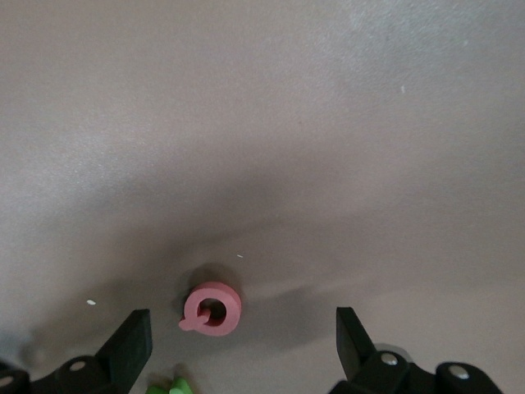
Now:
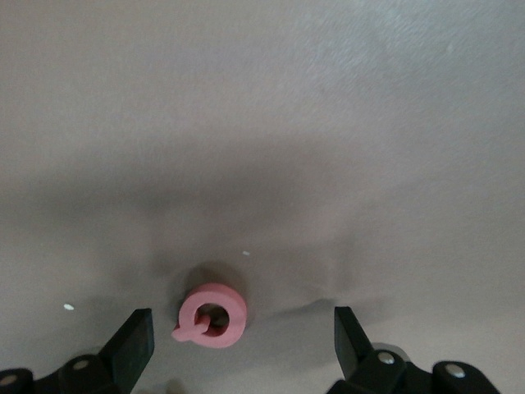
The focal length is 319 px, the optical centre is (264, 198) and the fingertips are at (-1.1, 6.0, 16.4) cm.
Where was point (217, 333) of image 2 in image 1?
[217, 323]
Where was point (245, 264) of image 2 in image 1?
[240, 265]
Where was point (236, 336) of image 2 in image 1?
[233, 326]
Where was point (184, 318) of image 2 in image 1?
[189, 311]
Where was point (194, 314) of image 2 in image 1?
[196, 308]
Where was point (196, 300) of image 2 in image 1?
[198, 295]
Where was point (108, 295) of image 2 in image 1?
[124, 291]
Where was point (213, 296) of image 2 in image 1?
[213, 292]
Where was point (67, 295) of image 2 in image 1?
[90, 292]
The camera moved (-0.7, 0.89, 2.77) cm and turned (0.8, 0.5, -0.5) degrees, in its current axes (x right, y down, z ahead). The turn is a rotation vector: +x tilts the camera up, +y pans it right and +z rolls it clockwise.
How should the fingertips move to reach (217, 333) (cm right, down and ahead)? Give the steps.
In image 1: (217, 323)
Lens distortion: small
With the camera's turn undone = (217, 323) rotated by (-0.8, -0.5, 0.5) degrees = (213, 328)
Disparity in y = 328 - 333 = -5 px, too small to triangulate
Depth by eye: about 15.6 cm
Right of the camera = (x - centre x) * depth / focal length = (217 - 264) * 15.6 / 319 = -2.3 cm
Down from the camera = (y - centre y) * depth / focal length = (333 - 198) * 15.6 / 319 = 6.6 cm
Offset = (right, down, depth) - fingertips = (-2.3, 6.6, 15.6) - (-1.1, 6.0, 16.4) = (-1.2, 0.6, -0.8) cm
Between the fingers? yes
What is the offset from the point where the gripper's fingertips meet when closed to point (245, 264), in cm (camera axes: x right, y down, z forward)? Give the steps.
In image 1: (240, 265)
Lens distortion: small
With the camera's turn undone = (240, 265) rotated by (-0.8, -0.5, 0.5) degrees = (237, 269)
Disparity in x = 237 - 245 = -8 px, too small to triangulate
Depth by eye: about 15.3 cm
Right of the camera = (x - centre x) * depth / focal length = (245 - 264) * 15.3 / 319 = -0.9 cm
Down from the camera = (y - centre y) * depth / focal length = (264 - 198) * 15.3 / 319 = 3.2 cm
Offset = (right, down, depth) - fingertips = (-0.9, 3.2, 15.3) - (-1.1, 6.0, 16.4) = (0.2, -2.8, -1.1) cm
Between the fingers? no
